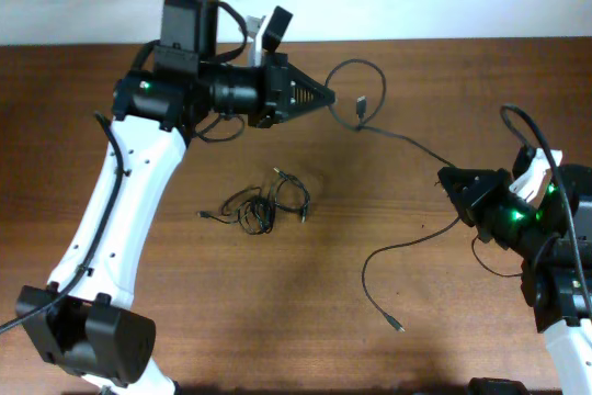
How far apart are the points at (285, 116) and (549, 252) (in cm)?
33.0
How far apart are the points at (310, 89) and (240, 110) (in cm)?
9.7
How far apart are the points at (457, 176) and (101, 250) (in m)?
0.475
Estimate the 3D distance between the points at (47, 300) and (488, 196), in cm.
49.5
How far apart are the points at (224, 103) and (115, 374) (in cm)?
30.9
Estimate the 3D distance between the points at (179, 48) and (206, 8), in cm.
5.2
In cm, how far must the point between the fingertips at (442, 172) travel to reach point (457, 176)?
2.7
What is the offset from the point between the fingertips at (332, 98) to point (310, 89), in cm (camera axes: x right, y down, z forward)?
-2.8, -1.0, -0.5
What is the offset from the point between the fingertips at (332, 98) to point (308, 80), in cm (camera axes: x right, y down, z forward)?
-3.1, -1.8, -1.8
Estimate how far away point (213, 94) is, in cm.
58.0
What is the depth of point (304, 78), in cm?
61.2
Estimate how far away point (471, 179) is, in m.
0.676
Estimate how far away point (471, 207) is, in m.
0.607
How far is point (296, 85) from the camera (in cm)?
62.9
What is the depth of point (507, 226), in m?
0.601
